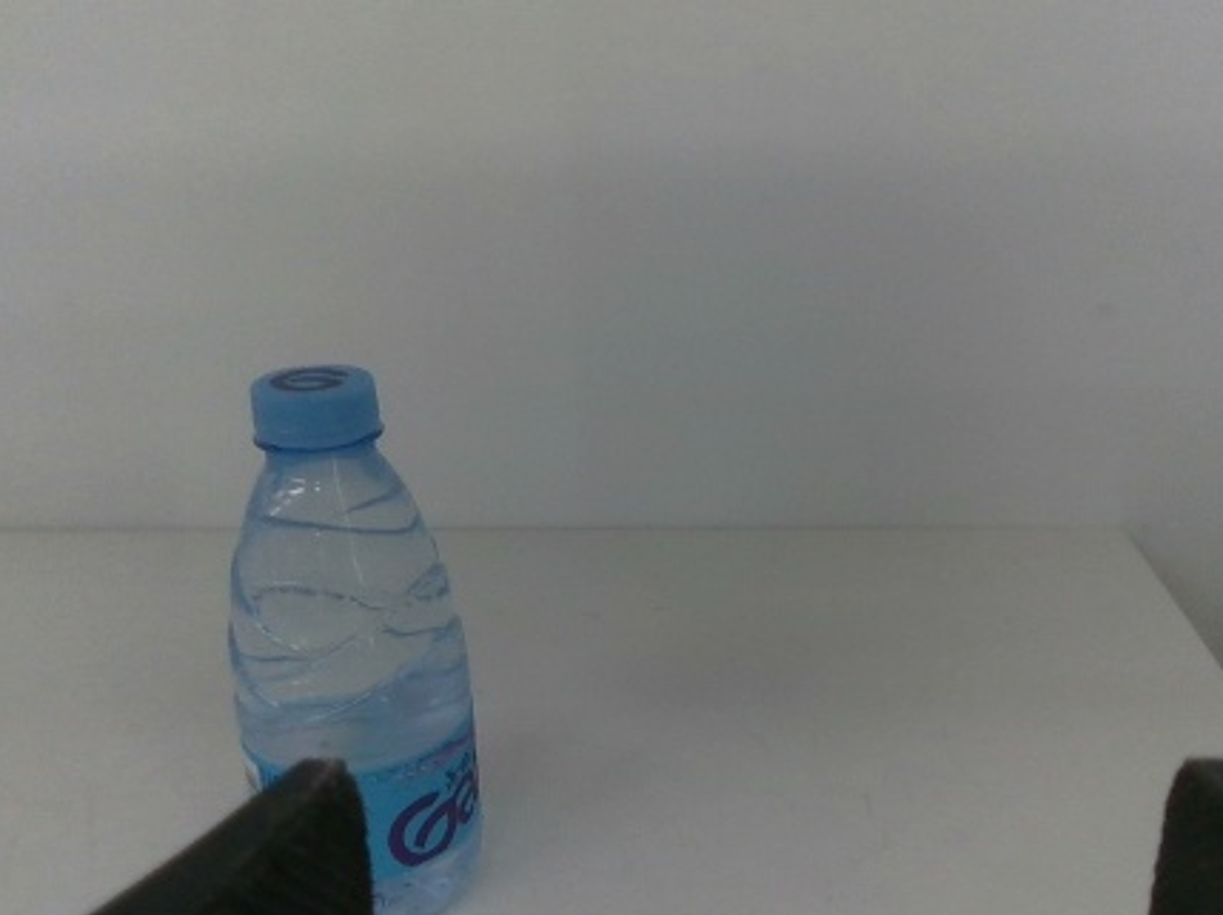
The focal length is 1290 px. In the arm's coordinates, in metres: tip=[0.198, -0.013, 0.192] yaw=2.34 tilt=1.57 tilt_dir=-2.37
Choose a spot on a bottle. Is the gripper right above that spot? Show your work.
Bottle: at (343, 625)
Where the gripper would land: below the picture
Offset right in the picture ~ -0.102 m
Offset up in the picture ~ 0.208 m
Picture right, in the arm's axes = (cos(yaw), sin(yaw)) = (cos(2.34), sin(2.34)) = (-0.696, 0.718)
Picture up, in the arm's axes = (-sin(yaw), cos(yaw)) = (-0.718, -0.696)
Move = offset right * picture right + offset up * picture up = -0.102 * (-0.696, 0.718) + 0.208 * (-0.718, -0.696) = (-0.078, -0.218) m
Target = tip + move = (0.198, -0.013) + (-0.078, -0.218) = (0.120, -0.231) m
Distance to move = sqrt((-0.078)**2 + (-0.218)**2) = 0.232 m
Lined up (within 0.02 m)? 0.232 >= 0.02, so no
